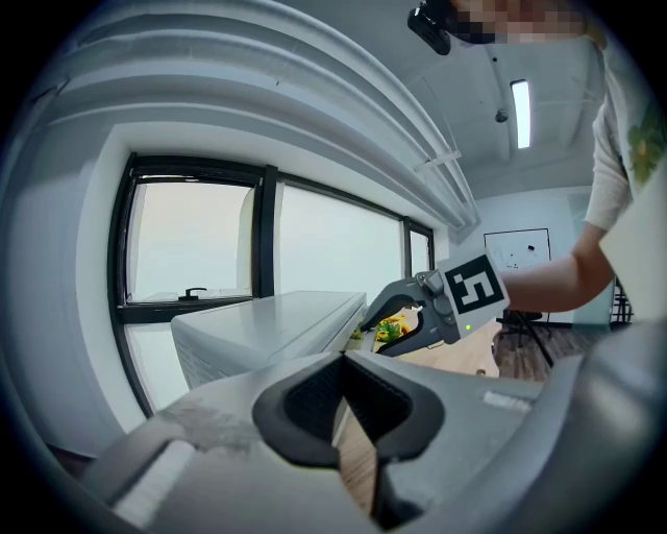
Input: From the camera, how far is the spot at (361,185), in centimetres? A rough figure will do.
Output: 115 centimetres.
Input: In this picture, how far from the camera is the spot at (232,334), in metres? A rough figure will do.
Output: About 0.16 metres from the camera.
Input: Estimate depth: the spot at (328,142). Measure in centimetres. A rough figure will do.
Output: I'd estimate 84 centimetres.
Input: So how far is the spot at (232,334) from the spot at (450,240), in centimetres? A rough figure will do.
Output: Roughly 299 centimetres in a straight line.
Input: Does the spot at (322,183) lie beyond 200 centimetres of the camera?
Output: No.
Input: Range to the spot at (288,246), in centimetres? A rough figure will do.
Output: It's 105 centimetres away.
